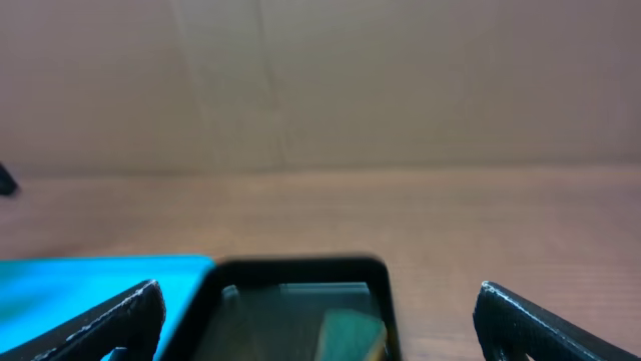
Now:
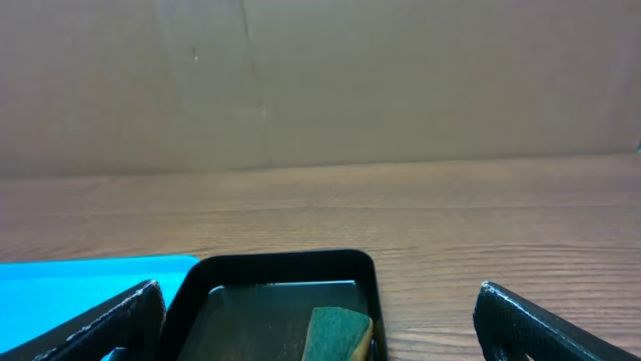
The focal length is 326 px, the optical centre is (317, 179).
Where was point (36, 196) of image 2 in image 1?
[57, 195]
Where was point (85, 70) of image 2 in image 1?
[105, 74]
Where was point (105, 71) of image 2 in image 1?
[124, 75]
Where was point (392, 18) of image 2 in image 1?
[406, 22]
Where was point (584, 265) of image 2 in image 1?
[600, 273]
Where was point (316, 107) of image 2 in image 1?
[330, 111]
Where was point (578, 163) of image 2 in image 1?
[595, 169]
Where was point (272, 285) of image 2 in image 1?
[285, 285]
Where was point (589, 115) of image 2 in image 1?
[607, 120]
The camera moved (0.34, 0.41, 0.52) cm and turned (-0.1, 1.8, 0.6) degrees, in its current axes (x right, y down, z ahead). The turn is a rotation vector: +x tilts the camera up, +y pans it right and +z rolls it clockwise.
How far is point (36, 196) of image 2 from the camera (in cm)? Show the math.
Same point in image 1: (57, 195)
Lens distortion: small
Corrected for the turn = (57, 195) rotated by (0.1, -1.8, -0.6) degrees = (40, 198)
Shift in x = 40 - 36 = 4 px, too small to triangulate
Depth ≈ 64.8 cm
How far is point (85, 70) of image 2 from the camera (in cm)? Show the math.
Same point in image 1: (105, 74)
Lens distortion: small
Corrected for the turn = (105, 74) rotated by (0.1, -1.8, -0.6) degrees = (89, 73)
Shift in x = 89 - 85 = 4 px, too small to triangulate
Depth ≈ 60.1 cm
